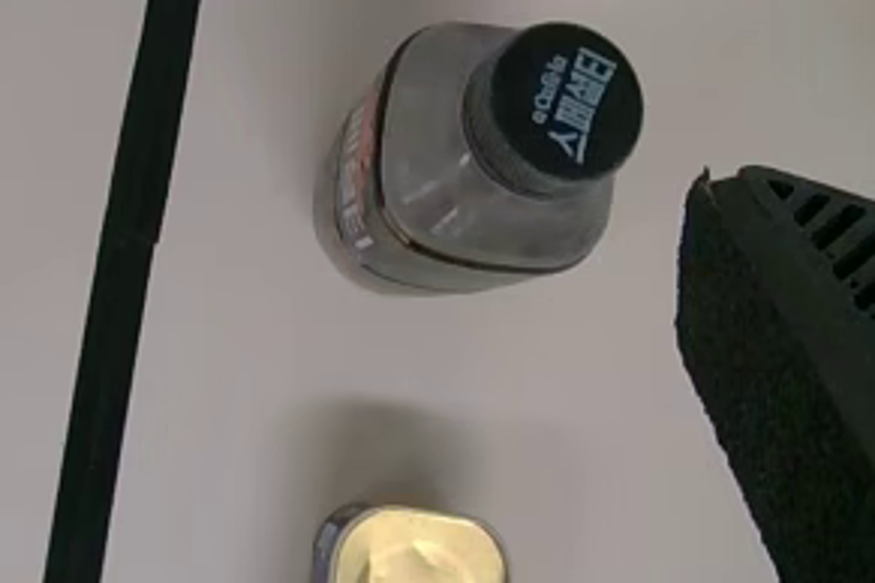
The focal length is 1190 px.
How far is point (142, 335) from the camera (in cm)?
40.1
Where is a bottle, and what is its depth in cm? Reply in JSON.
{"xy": [485, 145], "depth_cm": 27.5}
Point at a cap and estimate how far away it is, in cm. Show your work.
Position in the image: (551, 109)
Opposite edges: (471, 134), (636, 79)
Span in pixels = sqrt((636 - 471)**2 + (134 - 79)**2) = 174 px
Physical span ~ 4.2 cm
Depth = focal length * physical span / span in pixels = 1190 * 4.2 / 174 = 28.7 cm
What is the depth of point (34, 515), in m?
0.381
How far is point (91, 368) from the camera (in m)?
0.395
